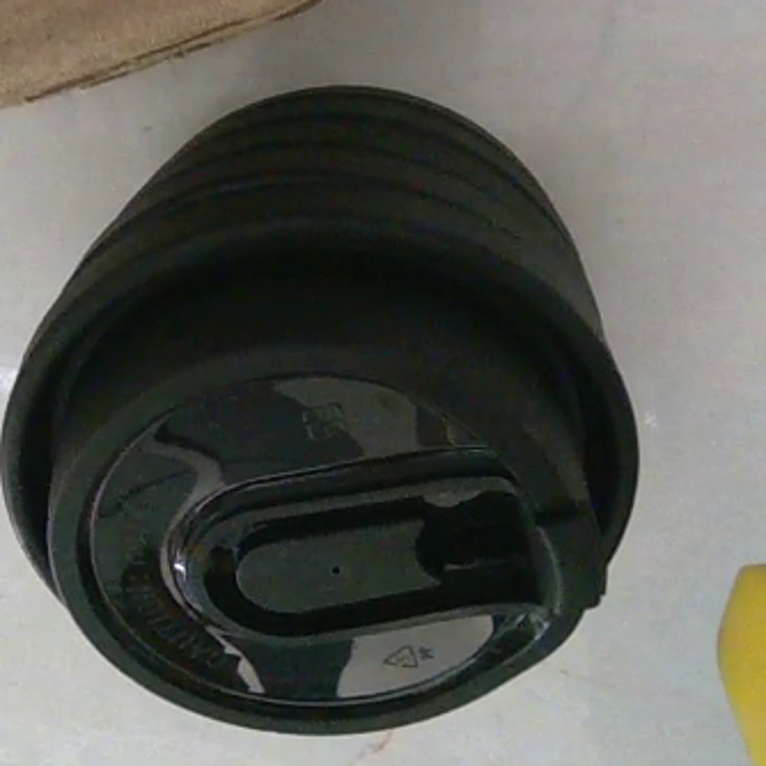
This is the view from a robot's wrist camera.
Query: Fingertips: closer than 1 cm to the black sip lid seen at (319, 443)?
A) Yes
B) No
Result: B
